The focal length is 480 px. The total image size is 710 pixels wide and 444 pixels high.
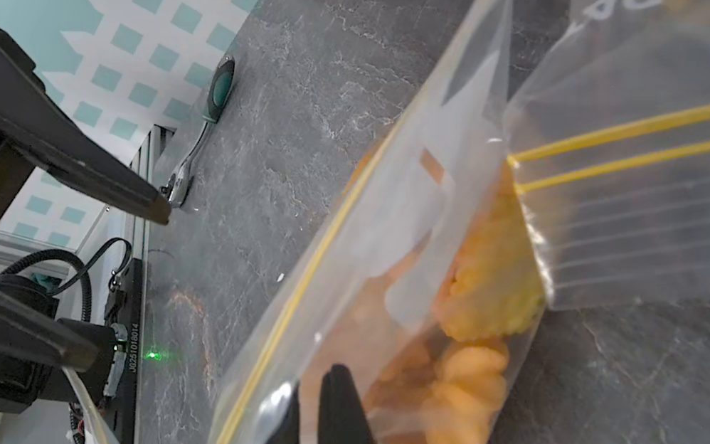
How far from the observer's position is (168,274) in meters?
0.450

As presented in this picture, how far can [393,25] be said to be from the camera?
0.287 metres

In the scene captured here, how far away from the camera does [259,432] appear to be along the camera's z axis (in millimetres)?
89

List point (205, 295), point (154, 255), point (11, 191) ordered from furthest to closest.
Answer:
point (154, 255)
point (205, 295)
point (11, 191)

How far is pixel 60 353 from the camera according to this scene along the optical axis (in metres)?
0.129

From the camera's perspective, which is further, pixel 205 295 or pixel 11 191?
pixel 205 295

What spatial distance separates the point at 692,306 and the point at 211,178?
1.220 ft

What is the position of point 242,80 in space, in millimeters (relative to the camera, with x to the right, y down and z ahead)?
(-112, -131, 450)

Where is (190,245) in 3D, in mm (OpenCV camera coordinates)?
(-151, 18, 429)

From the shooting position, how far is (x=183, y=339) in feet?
1.266

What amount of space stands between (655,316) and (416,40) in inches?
6.78

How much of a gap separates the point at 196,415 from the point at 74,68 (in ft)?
1.440

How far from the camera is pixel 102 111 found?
59.9 centimetres

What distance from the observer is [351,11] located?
328 millimetres

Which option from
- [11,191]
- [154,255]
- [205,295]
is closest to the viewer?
[11,191]

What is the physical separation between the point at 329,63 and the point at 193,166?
0.220 m

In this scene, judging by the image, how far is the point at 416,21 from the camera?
0.888ft

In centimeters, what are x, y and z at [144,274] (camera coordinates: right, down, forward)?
(-22.6, 5.0, 50.2)

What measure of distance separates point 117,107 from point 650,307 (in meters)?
0.624

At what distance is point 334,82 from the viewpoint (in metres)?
0.321

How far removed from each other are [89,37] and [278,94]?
1.040ft
